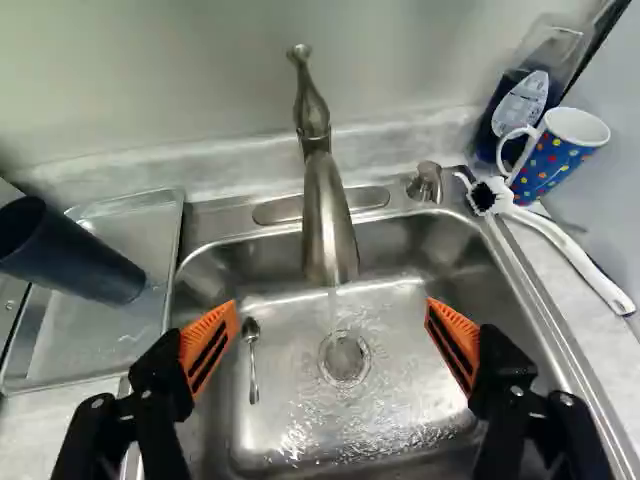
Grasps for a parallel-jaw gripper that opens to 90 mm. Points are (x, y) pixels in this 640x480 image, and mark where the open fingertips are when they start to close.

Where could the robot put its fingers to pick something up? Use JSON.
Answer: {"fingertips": [[407, 186], [445, 177]]}

